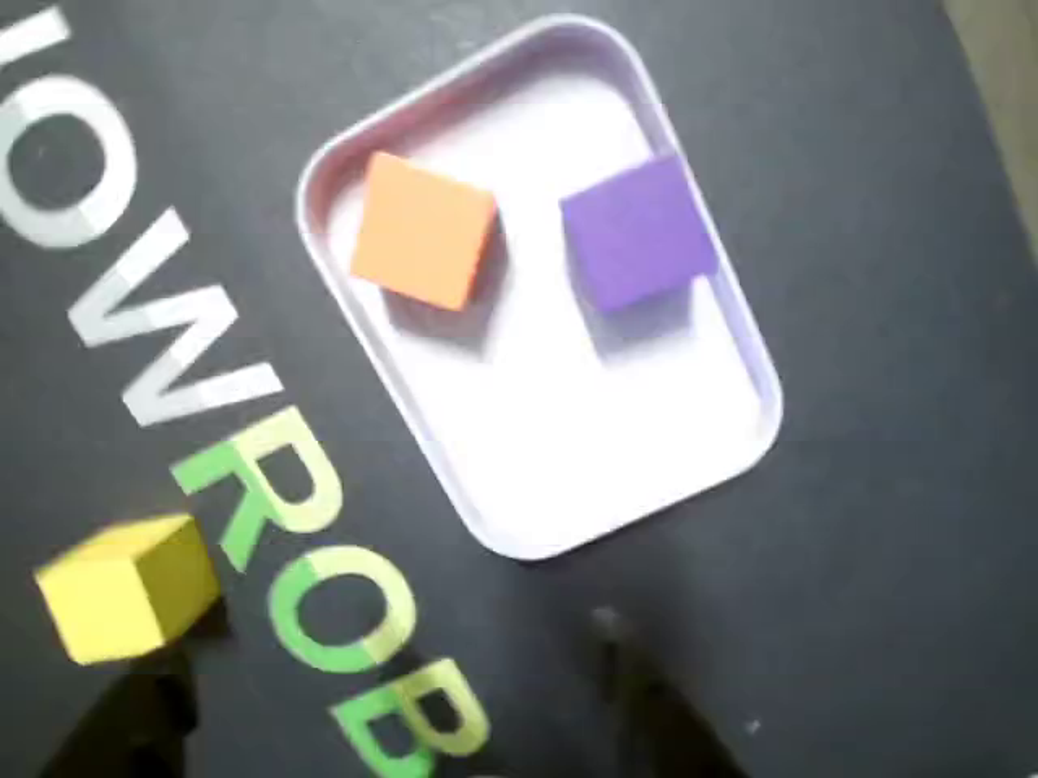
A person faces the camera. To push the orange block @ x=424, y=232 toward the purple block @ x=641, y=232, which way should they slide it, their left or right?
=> left
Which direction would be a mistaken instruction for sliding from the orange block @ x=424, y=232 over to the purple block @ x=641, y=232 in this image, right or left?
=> left
